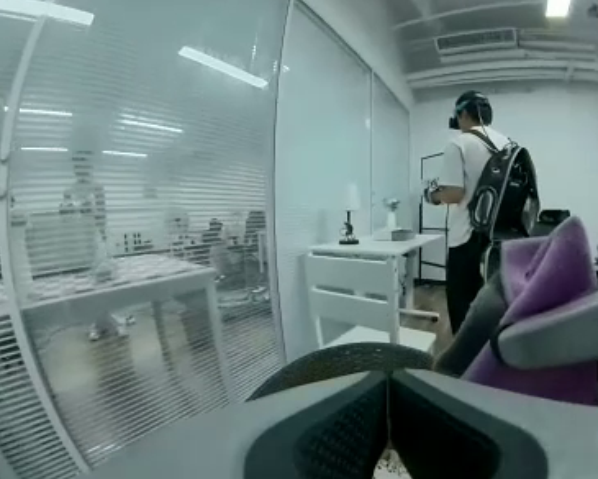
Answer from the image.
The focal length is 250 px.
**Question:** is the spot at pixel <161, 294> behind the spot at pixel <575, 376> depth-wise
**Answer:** yes

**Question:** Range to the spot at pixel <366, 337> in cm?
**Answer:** 104.2 centimeters

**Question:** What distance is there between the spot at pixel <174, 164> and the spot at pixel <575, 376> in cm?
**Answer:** 116.7 centimeters

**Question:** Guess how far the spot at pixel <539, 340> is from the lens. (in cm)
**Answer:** 6.8 centimeters

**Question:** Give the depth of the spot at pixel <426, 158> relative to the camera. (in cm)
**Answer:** 257.5 centimeters

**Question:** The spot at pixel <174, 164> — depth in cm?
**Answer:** 98.3 centimeters

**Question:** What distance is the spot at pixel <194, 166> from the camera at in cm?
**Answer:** 104.2 centimeters

